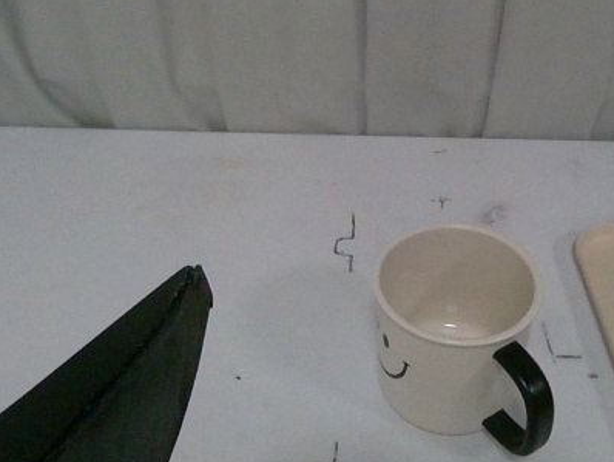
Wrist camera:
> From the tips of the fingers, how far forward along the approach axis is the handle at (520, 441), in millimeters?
I'd say 125 millimeters.
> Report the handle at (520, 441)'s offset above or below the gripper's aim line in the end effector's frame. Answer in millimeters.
Shift 231 millimeters down.
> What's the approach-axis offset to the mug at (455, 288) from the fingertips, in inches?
8.7 inches or so.
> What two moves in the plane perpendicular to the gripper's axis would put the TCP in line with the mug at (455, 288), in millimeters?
Shift 33 millimeters to the right and 213 millimeters down.
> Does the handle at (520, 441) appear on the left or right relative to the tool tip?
Right.
